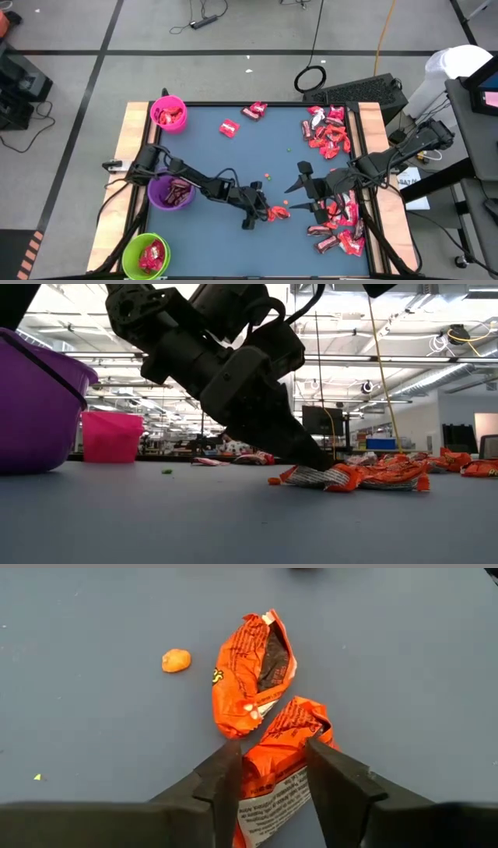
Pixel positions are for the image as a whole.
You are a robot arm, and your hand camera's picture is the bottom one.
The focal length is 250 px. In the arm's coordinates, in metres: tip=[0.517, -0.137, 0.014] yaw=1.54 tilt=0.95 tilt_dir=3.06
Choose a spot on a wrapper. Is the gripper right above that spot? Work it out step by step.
Wrapper: at (257, 772)
Where the gripper would land: (274, 754)
Gap right in the picture ≈ -0.009 m
Gap up in the picture ≈ -0.011 m
Picture right, in the arm's axes = (cos(yaw), sin(yaw)) = (cos(1.54), sin(1.54)) = (0.031, 1.000)
Picture up, in the arm's axes = (-sin(yaw), cos(yaw)) = (-1.000, 0.031)
Move = gap right × picture right + gap up × picture up = -0.009 × (0.031, 1.000) + (-0.011) × (-1.000, 0.031) = (0.011, -0.009) m
New position = tip + move = (0.517, -0.137) + (0.011, -0.009) = (0.528, -0.146) m
Distance to move = √(0.011² + (-0.009)²) = 0.014 m
Lined up (within 0.02 m)? 0.014 < 0.02, so yes
